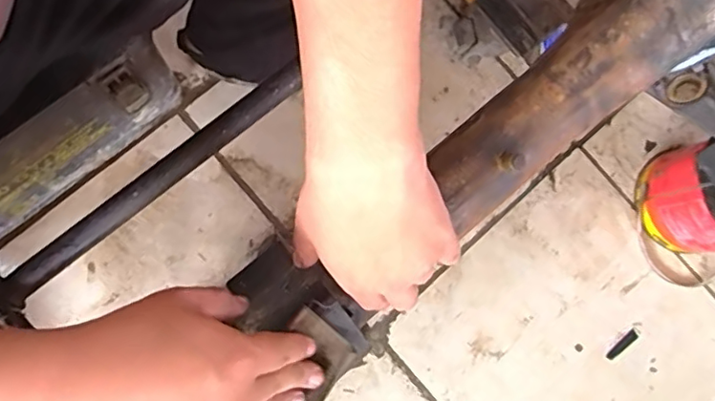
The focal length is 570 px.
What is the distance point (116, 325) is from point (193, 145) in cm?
18.6

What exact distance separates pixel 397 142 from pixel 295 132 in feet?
1.673

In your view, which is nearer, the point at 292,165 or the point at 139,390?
the point at 139,390

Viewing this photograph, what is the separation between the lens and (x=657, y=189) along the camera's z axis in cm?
75.0

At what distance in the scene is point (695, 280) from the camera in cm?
79.2

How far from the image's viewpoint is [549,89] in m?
0.481

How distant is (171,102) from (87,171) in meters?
0.142

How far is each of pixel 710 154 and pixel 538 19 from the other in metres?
0.247

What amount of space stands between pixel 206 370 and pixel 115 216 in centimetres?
18.3

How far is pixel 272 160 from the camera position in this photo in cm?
78.6

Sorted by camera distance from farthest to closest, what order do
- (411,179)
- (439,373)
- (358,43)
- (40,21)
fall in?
(439,373)
(40,21)
(411,179)
(358,43)

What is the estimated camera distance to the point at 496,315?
2.542ft

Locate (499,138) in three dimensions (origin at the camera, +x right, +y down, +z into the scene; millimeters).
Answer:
(116, -50, 469)

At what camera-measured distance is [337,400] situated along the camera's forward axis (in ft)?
2.451

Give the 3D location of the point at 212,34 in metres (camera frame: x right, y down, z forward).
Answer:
(-0.164, -0.188, 0.651)

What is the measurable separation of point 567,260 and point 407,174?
1.833 ft

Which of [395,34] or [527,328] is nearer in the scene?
[395,34]

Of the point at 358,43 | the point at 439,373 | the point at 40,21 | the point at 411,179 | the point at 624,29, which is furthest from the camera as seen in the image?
the point at 439,373

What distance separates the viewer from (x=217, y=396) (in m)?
0.310

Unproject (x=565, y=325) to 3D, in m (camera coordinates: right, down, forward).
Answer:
(0.280, 0.168, 0.775)

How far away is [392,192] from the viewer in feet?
1.018

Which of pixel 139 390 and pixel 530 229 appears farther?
pixel 530 229

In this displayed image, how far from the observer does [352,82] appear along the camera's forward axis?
28.6 cm
